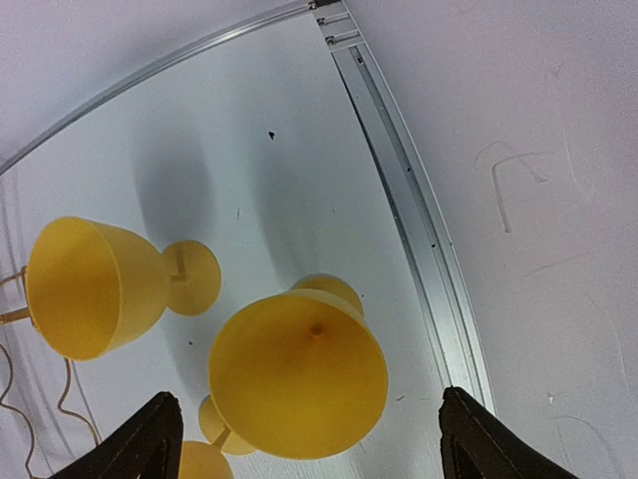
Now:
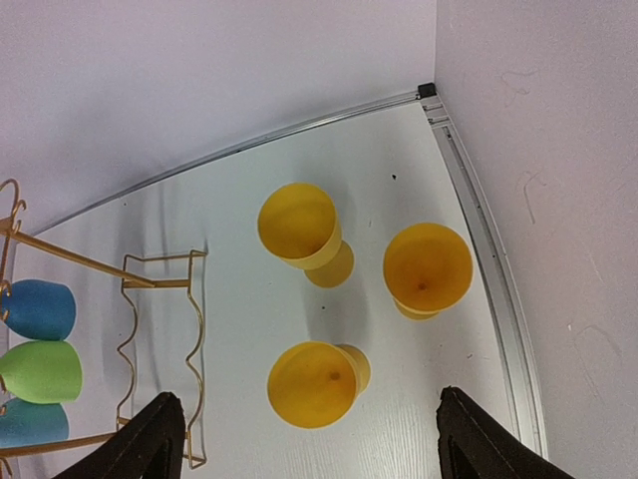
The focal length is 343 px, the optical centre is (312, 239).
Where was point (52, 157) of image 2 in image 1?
out of view
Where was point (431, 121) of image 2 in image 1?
[331, 40]
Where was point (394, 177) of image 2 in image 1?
[272, 135]
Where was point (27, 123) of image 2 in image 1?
out of view
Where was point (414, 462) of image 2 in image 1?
out of view
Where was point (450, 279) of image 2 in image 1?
[340, 393]
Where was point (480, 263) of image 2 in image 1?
[413, 260]
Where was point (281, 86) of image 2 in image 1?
[100, 24]
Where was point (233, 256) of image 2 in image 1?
hidden
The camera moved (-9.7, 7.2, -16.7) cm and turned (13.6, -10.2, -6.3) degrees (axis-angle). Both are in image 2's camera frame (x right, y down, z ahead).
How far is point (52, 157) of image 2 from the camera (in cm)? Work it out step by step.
Same point in image 1: out of view, so can't triangulate
Estimated depth ≈ 51.8 cm
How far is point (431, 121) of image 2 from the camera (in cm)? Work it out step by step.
Same point in image 1: (331, 40)
Lens distortion: too large to triangulate
Estimated depth ≈ 53.5 cm
